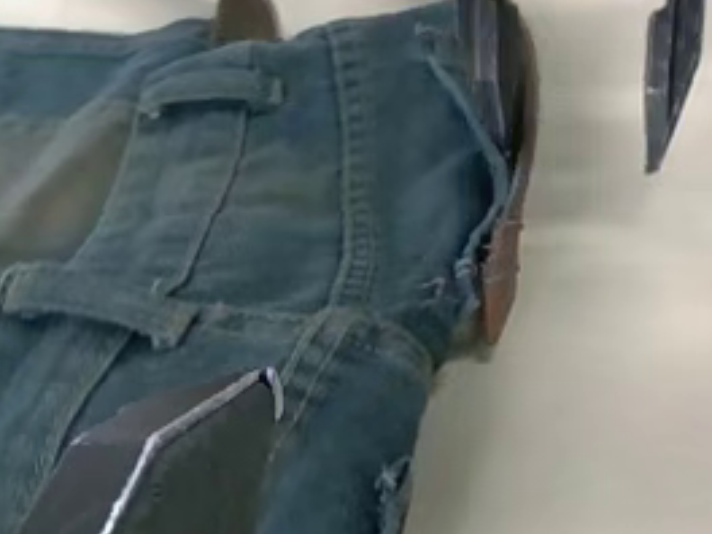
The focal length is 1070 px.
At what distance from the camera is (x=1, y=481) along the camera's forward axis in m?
0.30

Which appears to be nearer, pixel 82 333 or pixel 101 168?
pixel 82 333

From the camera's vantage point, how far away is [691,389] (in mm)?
296

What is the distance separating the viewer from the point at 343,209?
373 mm

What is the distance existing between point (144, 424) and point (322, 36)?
383 millimetres

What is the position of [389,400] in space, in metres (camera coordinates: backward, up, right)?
(-0.291, -0.036, 0.009)

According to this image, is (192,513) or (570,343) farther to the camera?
(570,343)

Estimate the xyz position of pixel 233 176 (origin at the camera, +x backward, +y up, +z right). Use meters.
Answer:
(-0.403, 0.032, -0.043)

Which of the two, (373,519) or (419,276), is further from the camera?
(419,276)

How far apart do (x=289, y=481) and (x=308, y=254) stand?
103 mm

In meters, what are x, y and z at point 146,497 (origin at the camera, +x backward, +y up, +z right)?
(-0.075, -0.016, -0.014)

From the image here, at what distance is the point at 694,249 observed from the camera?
1.127 ft

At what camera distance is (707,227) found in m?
0.35

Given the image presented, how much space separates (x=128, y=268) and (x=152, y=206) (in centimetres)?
3.7

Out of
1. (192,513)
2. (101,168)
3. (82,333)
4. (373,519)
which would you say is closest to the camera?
(192,513)

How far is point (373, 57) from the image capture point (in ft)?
1.44

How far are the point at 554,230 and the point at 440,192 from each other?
1.63 inches

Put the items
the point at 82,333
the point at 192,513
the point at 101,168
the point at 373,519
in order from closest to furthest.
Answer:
1. the point at 192,513
2. the point at 373,519
3. the point at 82,333
4. the point at 101,168

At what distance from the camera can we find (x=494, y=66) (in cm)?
35.9

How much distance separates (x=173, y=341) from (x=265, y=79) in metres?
0.15

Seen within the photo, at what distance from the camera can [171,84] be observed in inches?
17.47

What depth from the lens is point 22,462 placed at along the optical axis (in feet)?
0.98
